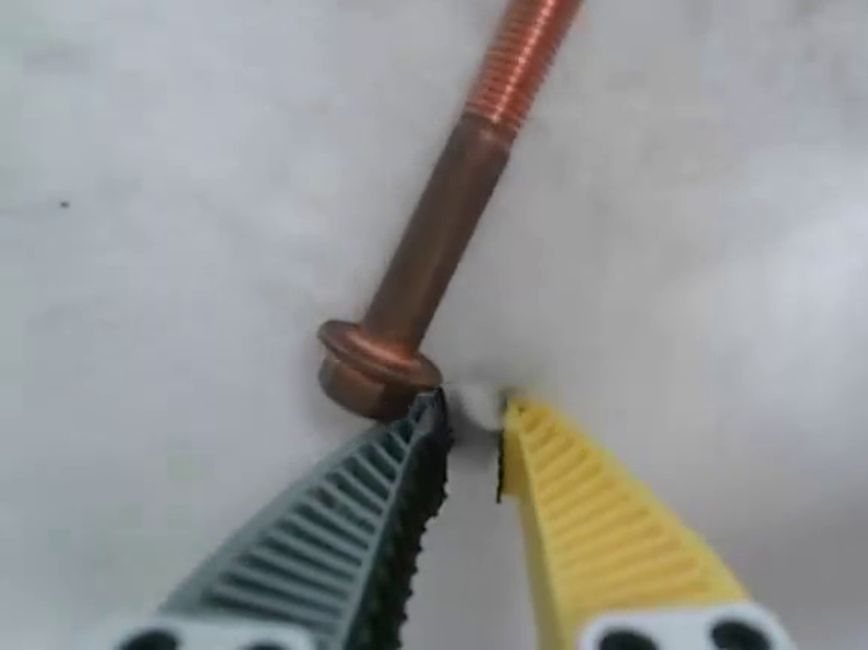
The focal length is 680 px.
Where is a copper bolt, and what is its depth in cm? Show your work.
Pixel: (454, 197)
Endpoints: (349, 409), (578, 8)
Span in the image = √((578 − 349)² + (409 − 8)²) = 462 px
True span ≈ 7.8 cm
Depth = focal length × true span ÷ span in the image = 680 × 7.8 ÷ 462 = 11.5 cm
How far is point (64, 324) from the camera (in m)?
0.122
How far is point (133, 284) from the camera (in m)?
0.121
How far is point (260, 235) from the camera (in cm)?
12.1
